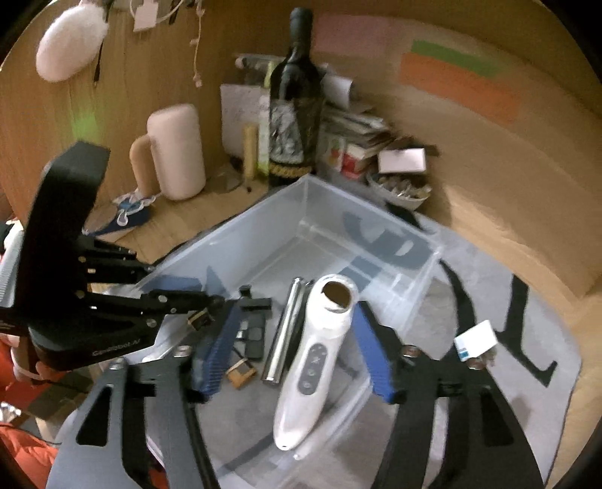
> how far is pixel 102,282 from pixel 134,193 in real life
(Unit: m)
Around 0.257 m, point to point.
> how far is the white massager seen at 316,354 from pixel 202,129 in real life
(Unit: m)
Around 0.404 m, point to point.
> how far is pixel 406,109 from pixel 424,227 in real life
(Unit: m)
Around 0.203 m, point to point.
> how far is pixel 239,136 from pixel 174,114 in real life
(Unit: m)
Around 0.150 m, point to point.
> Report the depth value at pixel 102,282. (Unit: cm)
13.4 cm or so.
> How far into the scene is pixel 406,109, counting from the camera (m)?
Roughly 0.308 m from the viewpoint.
